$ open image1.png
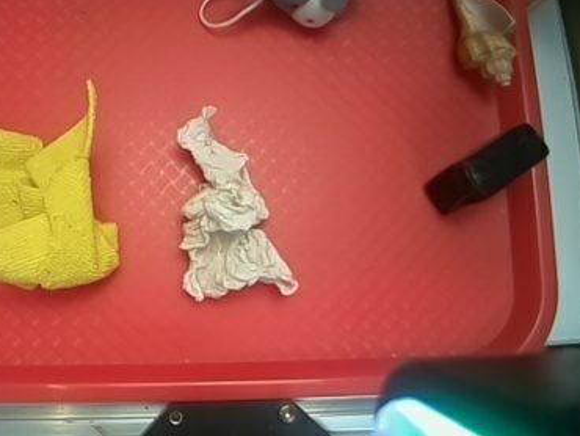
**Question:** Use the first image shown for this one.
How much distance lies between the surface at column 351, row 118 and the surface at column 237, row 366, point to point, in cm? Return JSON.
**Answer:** {"estimate_cm": 15.9}

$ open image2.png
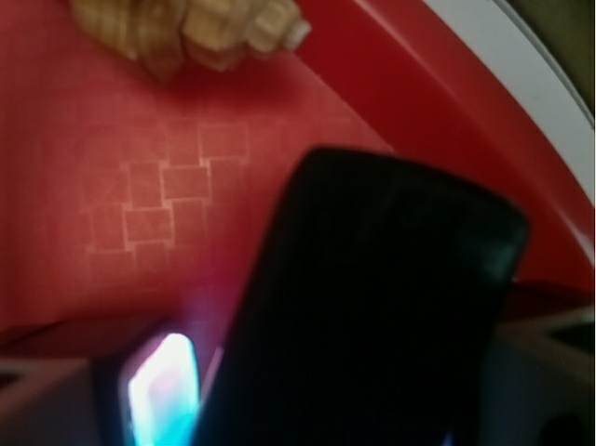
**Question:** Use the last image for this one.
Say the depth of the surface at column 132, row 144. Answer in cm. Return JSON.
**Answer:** {"estimate_cm": 6.2}

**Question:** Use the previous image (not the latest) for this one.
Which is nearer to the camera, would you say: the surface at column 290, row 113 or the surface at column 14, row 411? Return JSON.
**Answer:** {"estimate": "surface at column 14, row 411"}

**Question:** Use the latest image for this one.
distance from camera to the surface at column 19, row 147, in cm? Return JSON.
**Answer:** {"estimate_cm": 5.8}

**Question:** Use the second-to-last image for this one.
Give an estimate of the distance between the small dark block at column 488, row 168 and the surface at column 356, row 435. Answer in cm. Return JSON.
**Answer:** {"estimate_cm": 16.1}

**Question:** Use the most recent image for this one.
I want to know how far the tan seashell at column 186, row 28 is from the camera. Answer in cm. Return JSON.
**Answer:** {"estimate_cm": 4.0}

